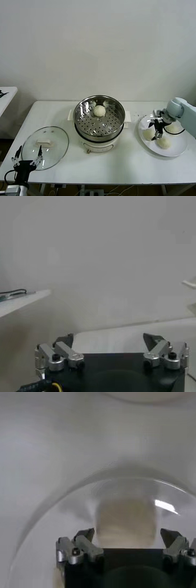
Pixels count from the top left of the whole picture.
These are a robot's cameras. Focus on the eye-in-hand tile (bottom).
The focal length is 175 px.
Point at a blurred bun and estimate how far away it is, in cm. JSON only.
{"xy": [125, 520], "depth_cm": 24.5}
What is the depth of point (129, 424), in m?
0.269
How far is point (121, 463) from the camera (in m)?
0.262
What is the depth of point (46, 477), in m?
0.249
